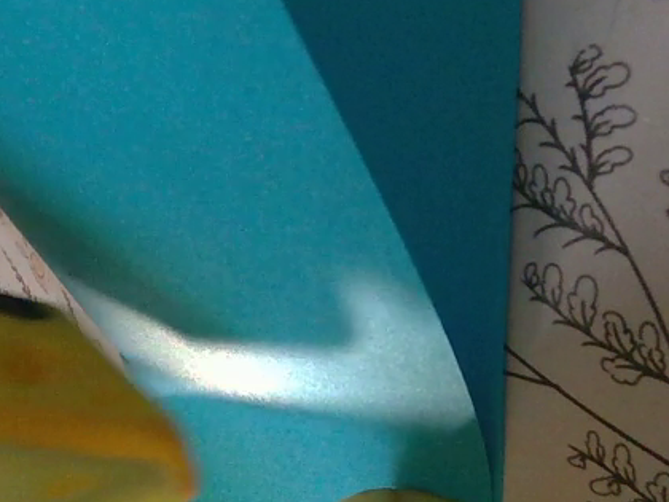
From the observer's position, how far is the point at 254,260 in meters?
0.074

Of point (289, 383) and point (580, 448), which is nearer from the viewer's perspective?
point (580, 448)

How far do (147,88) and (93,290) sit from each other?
0.054 meters

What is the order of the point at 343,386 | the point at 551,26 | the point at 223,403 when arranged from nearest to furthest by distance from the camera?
the point at 551,26
the point at 343,386
the point at 223,403

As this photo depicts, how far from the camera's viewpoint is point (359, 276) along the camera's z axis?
6.4 cm

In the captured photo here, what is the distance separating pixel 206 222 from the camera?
75 mm

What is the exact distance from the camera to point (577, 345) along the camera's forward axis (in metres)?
0.058

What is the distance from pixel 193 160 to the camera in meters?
0.069

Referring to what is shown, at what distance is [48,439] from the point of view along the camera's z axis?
8.9 cm

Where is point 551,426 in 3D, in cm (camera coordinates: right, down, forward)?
(2.3, 1.8, 6.3)

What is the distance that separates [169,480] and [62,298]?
8.4cm

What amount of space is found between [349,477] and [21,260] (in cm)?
12.3

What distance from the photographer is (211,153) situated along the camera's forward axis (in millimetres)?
66

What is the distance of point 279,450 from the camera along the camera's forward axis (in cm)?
10.1

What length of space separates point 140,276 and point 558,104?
6.6 cm

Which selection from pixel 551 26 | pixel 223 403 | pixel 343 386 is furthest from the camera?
pixel 223 403

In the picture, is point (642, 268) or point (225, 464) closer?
point (642, 268)

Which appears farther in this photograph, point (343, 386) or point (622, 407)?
point (343, 386)

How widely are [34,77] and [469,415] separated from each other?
64 millimetres

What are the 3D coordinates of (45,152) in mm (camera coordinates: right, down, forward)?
(-38, -13, 88)

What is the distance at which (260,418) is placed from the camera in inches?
3.90

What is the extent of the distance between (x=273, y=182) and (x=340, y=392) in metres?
0.031

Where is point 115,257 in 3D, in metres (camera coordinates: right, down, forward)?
(-0.032, 0.001, 0.095)
